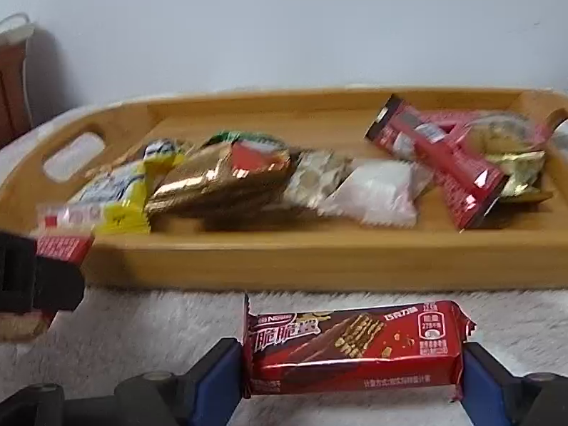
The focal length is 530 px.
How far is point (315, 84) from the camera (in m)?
0.676
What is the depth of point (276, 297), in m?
0.226
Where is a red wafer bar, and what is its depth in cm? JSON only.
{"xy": [354, 349], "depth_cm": 14.0}
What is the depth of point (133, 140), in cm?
39.8
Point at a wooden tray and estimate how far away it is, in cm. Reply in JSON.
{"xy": [393, 260], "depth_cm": 21.4}
